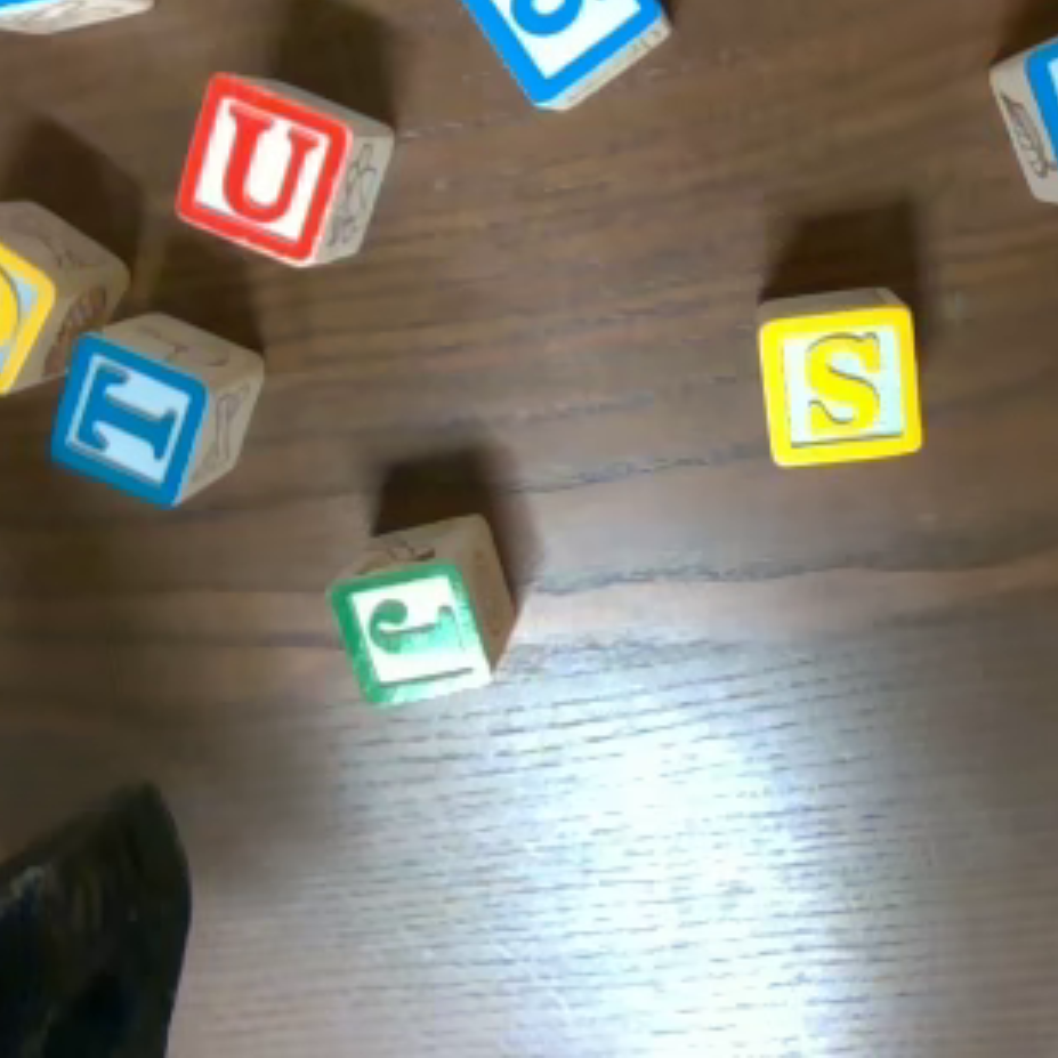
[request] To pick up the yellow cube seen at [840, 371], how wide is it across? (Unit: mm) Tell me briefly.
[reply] That'd be about 30 millimeters.
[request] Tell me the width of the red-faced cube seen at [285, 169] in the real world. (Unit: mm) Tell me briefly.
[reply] I'd put it at 37 millimeters.
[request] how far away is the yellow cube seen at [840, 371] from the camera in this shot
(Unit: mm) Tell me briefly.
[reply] 220 millimeters, roughly.
